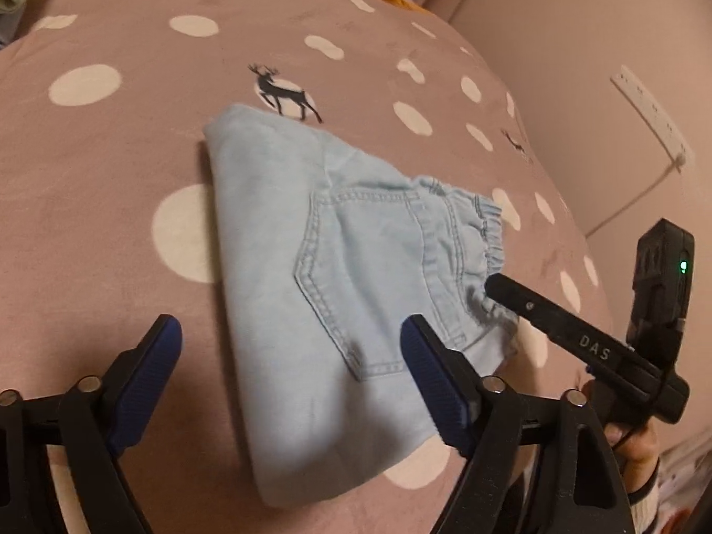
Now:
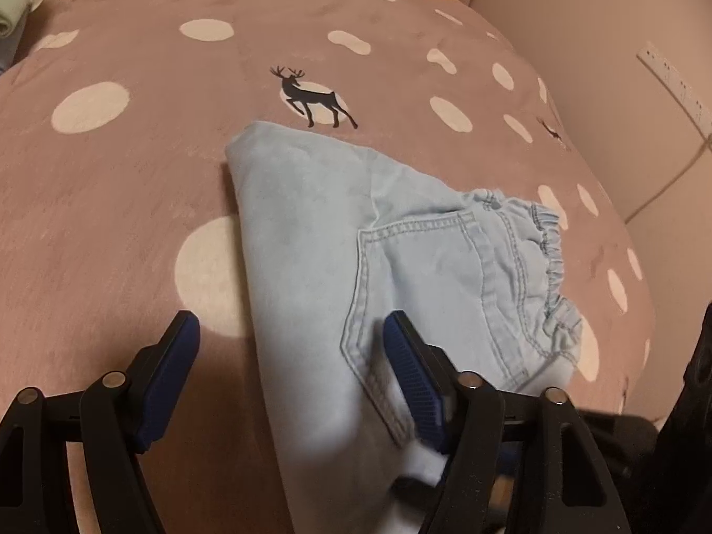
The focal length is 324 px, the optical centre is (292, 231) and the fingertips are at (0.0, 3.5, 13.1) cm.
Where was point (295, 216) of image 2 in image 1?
[260, 173]
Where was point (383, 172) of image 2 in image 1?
[338, 152]
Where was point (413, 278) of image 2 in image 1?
[359, 235]
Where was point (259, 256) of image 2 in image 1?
[229, 205]
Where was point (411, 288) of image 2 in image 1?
[357, 244]
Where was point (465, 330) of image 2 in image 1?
[407, 290]
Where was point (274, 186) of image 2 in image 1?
[244, 151]
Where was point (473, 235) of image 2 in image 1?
[416, 210]
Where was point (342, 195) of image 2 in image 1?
[300, 163]
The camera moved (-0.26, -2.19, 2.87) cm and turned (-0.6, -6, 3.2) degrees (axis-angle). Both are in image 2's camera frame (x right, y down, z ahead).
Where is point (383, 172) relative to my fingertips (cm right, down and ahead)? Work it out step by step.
Same point in image 1: (338, 152)
Lens distortion: small
With the camera's turn undone = (338, 152) rotated by (0.6, 6, -3.2) degrees = (369, 143)
Disparity in y = 143 - 172 = -29 px
Pixels from centre = 143 - 231 = -88 px
Depth = (focal length × move down - pixels from centre × move ahead) / disparity = (324 × (-2.19) - (-88) × 2.87) / (-29) = (-709.56 - (-252.56)) / (-29) = -457 / (-29) = 15.8 cm
Right of the camera ≈ 4.6 cm
Down from the camera ≈ -3.0 cm
From the fingertips = (right, down, depth) - fingertips = (4.6, -3.0, 15.8) - (0.0, 3.5, 13.1) = (4.6, -6.5, 2.7) cm
Between the fingers? no
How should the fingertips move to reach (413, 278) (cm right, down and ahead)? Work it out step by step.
Same point in image 1: (359, 235)
Lens distortion: small
With the camera's turn undone = (359, 235) rotated by (0.6, 6, -3.2) degrees = (395, 227)
Disparity in y = 227 - 278 = -51 px
Pixels from centre = 227 - 231 = -4 px
Depth = (focal length × move down - pixels from centre × move ahead) / disparity = (324 × (-2.19) - (-4) × 2.87) / (-51) = (-709.56 - (-11.48)) / (-51) = -698.08 / (-51) = 13.7 cm
Right of the camera ≈ 5.4 cm
Down from the camera ≈ 2.1 cm
From the fingertips = (right, down, depth) - fingertips = (5.4, 2.1, 13.7) - (0.0, 3.5, 13.1) = (5.4, -1.4, 0.6) cm
Between the fingers? no
